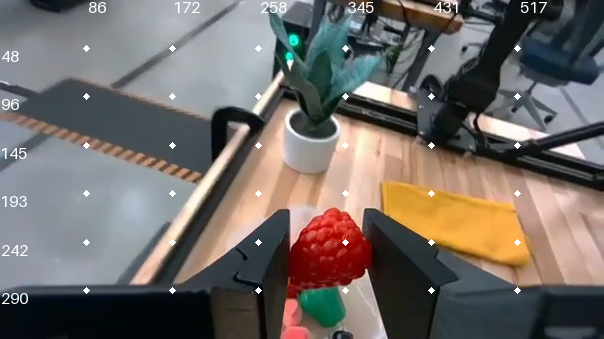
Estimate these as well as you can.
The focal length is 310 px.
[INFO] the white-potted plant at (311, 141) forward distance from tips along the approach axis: 38.8 cm.
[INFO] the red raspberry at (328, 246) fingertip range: 1.8 cm.
